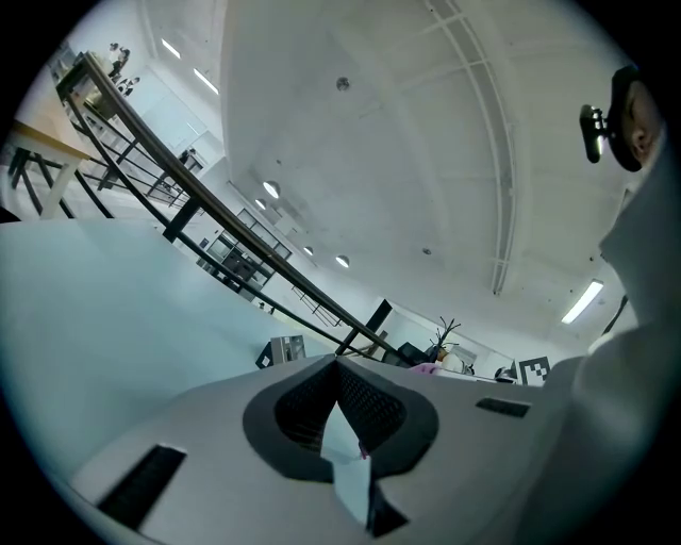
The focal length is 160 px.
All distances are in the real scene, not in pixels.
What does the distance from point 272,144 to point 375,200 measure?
2826mm

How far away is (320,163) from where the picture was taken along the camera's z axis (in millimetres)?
3054

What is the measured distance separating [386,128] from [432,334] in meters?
5.236

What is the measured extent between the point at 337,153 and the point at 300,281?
290.9cm

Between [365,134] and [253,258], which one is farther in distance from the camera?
[253,258]

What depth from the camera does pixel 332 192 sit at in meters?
3.560

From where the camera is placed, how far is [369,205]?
323.5 centimetres

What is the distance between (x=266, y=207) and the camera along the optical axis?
212.31 inches

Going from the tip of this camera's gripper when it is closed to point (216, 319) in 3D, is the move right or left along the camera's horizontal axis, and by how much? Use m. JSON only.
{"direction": "left", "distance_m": 0.422}

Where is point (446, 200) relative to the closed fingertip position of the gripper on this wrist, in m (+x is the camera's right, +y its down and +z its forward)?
(1.641, -1.186, 2.005)

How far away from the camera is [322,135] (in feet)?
8.108

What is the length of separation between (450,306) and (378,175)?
3.646 metres

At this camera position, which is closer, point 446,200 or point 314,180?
point 446,200

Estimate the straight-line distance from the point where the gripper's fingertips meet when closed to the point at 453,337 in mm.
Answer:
5244

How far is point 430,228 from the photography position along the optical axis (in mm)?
2682

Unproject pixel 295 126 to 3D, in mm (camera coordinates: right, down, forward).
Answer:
(-900, -2939, 2477)

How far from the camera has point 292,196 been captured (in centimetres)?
454.0

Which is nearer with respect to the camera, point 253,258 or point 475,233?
point 475,233

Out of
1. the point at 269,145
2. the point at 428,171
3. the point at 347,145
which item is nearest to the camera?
the point at 428,171

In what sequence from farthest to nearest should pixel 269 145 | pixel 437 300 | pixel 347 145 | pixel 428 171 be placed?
1. pixel 437 300
2. pixel 269 145
3. pixel 347 145
4. pixel 428 171

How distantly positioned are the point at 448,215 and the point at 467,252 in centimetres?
82.1

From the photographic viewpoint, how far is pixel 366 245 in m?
4.296

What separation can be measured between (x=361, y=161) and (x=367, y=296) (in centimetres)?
406.9

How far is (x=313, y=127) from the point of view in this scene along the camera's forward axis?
2386mm

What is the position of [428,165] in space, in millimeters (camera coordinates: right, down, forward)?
(1277, -1569, 1910)

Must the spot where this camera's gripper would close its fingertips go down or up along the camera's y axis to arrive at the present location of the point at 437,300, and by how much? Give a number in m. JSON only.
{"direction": "down", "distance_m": 0.694}

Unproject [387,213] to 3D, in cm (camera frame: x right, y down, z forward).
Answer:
(96.4, -121.9, 308.9)
